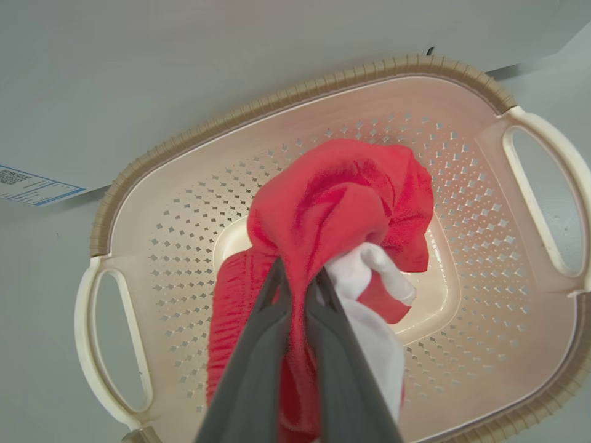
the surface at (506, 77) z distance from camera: 0.39 m
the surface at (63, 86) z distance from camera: 0.21 m
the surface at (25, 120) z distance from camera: 0.22 m
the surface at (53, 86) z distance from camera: 0.20 m
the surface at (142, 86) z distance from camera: 0.23 m
